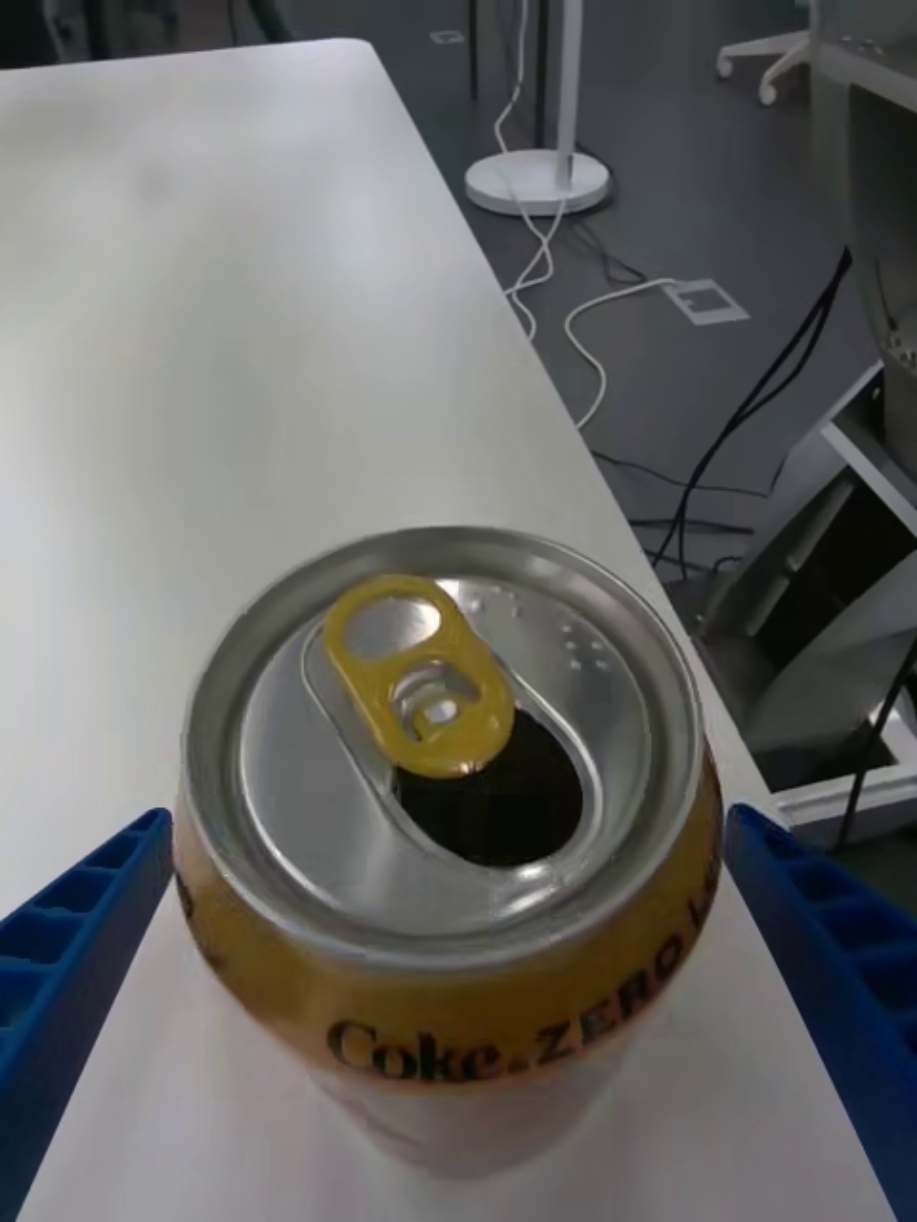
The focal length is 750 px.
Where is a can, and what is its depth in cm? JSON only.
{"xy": [449, 841], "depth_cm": 7.4}
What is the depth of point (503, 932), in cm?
6.7
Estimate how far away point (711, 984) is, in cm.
17.9
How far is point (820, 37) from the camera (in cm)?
33.2
